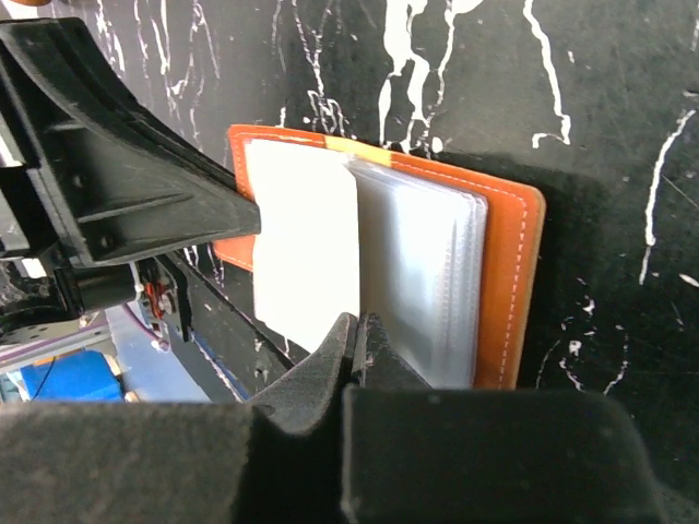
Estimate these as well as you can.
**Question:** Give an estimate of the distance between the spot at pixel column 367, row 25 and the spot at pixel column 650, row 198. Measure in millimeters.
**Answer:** 106 millimeters

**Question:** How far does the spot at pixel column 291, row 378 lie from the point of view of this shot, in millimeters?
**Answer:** 92 millimeters

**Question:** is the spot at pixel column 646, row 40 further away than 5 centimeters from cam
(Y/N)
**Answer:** Y

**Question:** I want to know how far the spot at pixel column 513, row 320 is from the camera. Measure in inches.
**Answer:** 5.3 inches

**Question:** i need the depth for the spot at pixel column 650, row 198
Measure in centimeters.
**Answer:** 10.3 centimeters

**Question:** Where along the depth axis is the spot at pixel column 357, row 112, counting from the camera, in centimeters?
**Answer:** 17.4 centimeters

